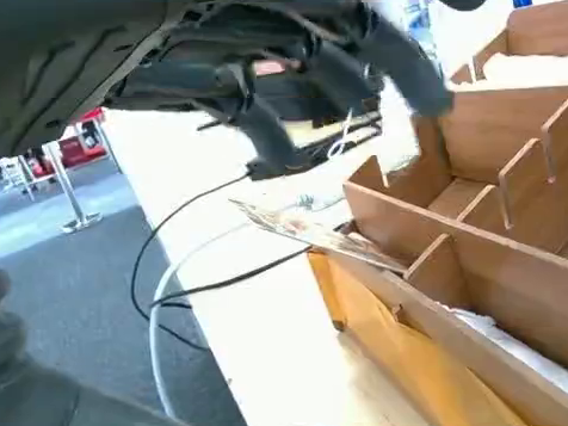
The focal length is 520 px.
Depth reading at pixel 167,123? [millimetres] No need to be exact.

1648 millimetres

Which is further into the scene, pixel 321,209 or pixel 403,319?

Pixel 321,209

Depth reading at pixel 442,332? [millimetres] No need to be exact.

159 millimetres

